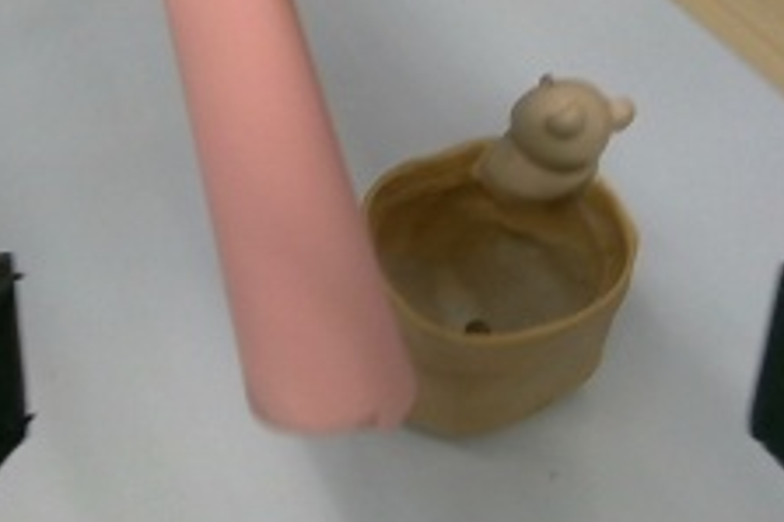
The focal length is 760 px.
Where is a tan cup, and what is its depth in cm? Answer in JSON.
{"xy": [502, 285], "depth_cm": 25.6}
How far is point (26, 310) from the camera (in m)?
0.285
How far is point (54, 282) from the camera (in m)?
0.291
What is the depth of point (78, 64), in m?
0.354
